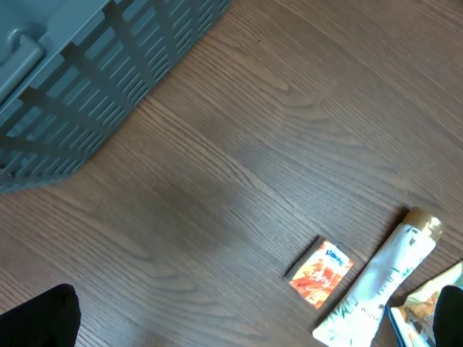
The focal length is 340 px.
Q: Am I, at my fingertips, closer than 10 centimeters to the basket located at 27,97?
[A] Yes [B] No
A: [B] No
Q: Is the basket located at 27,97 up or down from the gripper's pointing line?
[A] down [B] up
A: [B] up
